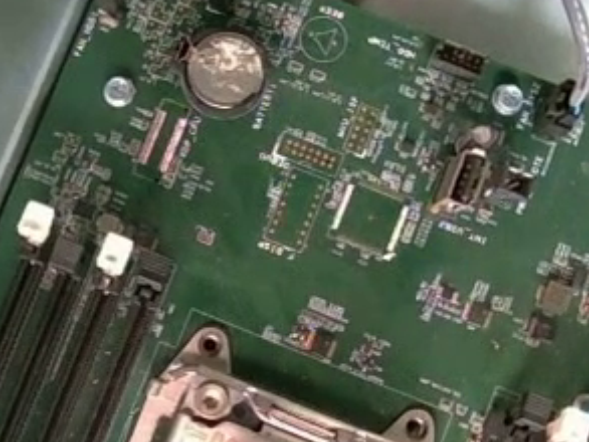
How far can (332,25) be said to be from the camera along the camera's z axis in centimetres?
21.5

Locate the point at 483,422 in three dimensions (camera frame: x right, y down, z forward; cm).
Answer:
(4.7, 5.1, 20.5)

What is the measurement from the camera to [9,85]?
17.9 cm

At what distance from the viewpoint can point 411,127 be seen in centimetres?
21.3

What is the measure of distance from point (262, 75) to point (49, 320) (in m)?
0.082

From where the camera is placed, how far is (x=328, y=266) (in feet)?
0.676

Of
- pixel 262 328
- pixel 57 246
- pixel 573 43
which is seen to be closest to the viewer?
pixel 57 246

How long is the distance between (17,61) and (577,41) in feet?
0.475

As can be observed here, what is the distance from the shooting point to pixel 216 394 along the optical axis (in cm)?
19.2

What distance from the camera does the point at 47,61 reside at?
198mm

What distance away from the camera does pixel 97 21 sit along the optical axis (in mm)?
208

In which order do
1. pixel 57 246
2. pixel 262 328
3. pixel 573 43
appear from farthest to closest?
pixel 573 43
pixel 262 328
pixel 57 246

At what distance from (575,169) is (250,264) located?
0.288 feet

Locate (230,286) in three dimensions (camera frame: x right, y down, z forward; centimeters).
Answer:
(-1.7, 1.7, 20.3)

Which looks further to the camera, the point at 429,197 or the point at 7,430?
the point at 429,197

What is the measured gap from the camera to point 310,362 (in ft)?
0.665

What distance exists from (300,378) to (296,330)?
1.2cm

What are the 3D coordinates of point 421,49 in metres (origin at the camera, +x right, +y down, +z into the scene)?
(0.032, -0.045, 0.216)

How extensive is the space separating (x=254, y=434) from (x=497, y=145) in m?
0.097

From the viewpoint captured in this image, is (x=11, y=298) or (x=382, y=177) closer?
(x=11, y=298)

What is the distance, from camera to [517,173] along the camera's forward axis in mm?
204

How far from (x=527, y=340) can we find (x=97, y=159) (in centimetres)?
11.9
